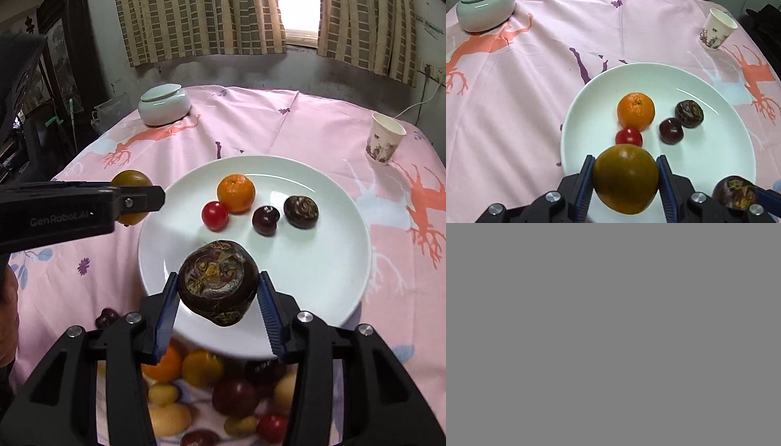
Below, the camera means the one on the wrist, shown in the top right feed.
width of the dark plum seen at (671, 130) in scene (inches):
1.2
